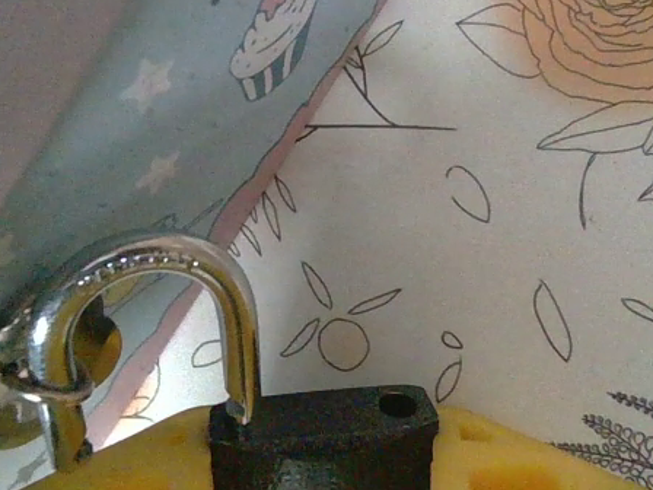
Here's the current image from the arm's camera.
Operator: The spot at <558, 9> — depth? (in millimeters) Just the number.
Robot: 93
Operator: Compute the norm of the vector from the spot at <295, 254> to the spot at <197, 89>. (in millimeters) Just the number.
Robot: 45
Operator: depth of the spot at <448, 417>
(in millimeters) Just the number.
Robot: 89
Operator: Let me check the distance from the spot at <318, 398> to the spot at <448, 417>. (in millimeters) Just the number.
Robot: 20
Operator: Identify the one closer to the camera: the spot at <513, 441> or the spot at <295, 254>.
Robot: spot at <513, 441>
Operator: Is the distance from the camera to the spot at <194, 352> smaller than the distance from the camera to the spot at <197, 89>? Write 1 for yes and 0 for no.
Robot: 0
